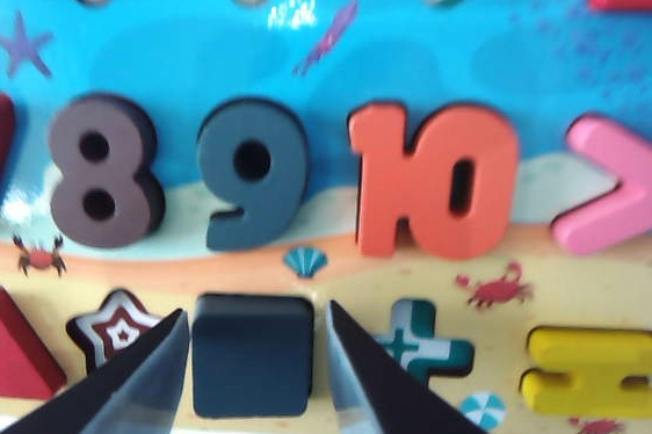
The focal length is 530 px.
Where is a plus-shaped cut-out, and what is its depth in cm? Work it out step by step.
Location: (421, 339)
Endpoints: (392, 308), (457, 377)
Apparent size = sqrt((457 - 392)^2 + (377 - 308)^2) = 95 px
True size: about 2.7 cm
Depth = focal length * true size / apparent size = 530 * 2.7 / 95 = 15.1 cm
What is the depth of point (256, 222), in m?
0.13
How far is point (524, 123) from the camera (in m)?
0.12
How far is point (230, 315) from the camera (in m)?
0.14
